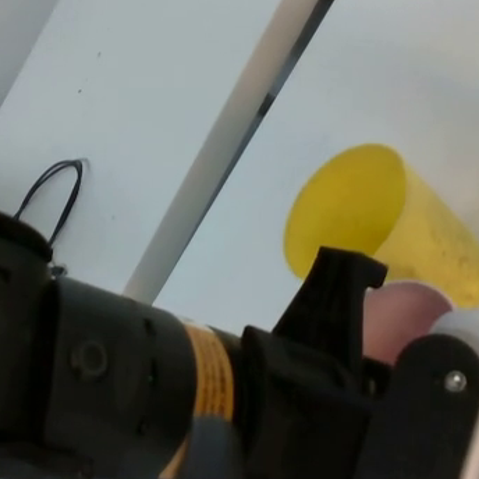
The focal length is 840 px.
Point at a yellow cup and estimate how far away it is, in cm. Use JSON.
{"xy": [365, 203], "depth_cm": 43.8}
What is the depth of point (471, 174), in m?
0.486
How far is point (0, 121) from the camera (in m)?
1.154
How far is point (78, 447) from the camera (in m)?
0.221
